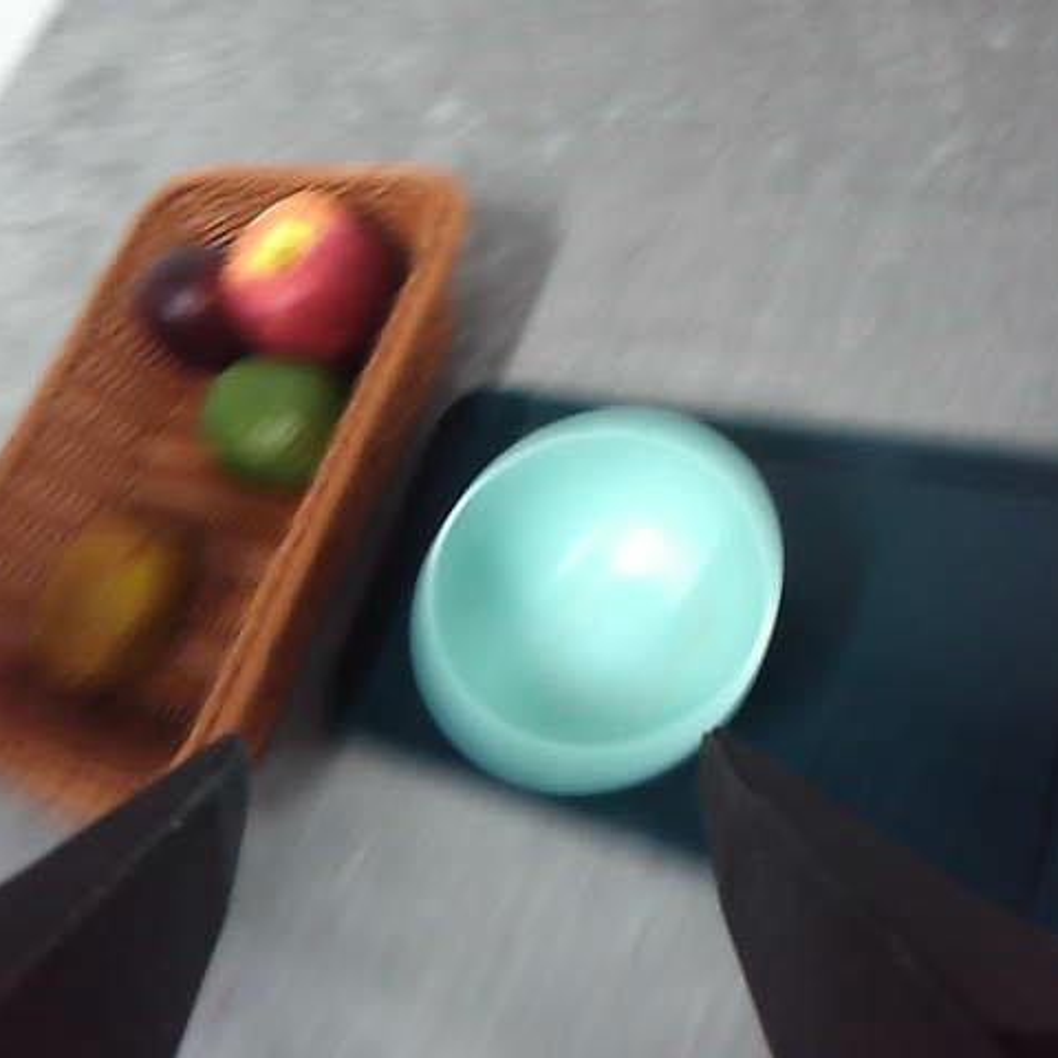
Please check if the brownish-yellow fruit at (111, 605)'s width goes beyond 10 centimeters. No
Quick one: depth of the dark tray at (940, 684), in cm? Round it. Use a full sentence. The estimated depth of the dark tray at (940, 684) from the camera is 32 centimeters.
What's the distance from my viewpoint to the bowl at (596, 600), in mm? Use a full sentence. The camera sees the bowl at (596, 600) at a depth of 378 millimeters.
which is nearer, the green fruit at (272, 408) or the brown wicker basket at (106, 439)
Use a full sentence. The green fruit at (272, 408) and the brown wicker basket at (106, 439) differ in depth, and the closer of them is the green fruit.
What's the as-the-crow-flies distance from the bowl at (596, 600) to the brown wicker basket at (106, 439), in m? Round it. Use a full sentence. In the real scene, the bowl at (596, 600) and the brown wicker basket at (106, 439) are separated by 0.27 meters, point to point.
